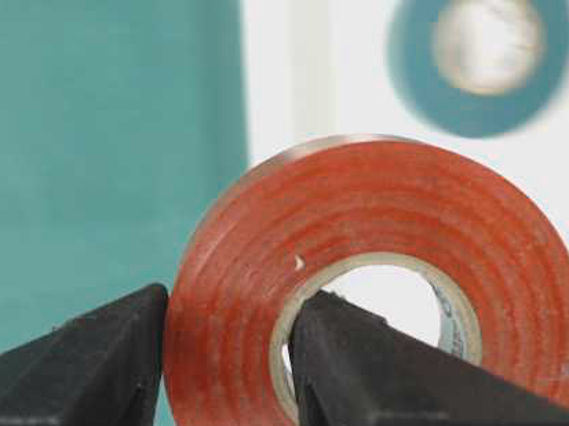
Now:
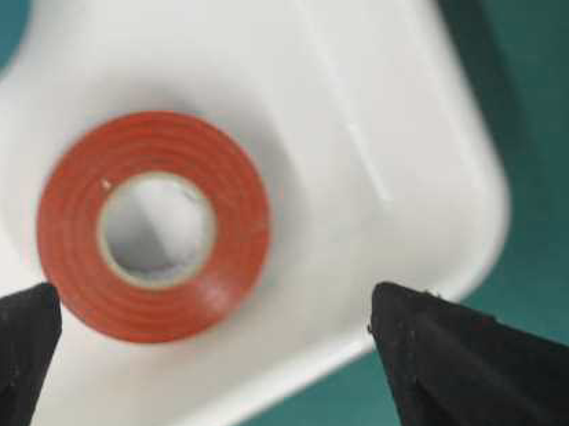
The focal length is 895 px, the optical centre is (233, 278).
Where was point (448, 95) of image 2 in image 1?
out of view
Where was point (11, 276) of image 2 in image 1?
hidden
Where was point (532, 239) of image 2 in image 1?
out of view
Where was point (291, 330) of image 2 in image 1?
out of view
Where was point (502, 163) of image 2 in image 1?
out of view
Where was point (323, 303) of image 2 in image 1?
out of view
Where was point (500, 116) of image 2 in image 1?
out of view
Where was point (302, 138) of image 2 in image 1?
out of view
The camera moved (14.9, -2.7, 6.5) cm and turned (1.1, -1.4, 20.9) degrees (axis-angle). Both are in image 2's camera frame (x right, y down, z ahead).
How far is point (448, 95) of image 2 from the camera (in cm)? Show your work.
Same point in image 1: out of view, so can't triangulate
Estimated depth ≈ 26.6 cm
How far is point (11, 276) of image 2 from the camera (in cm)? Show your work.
Same point in image 1: hidden, so can't triangulate
Estimated depth ≈ 29.2 cm
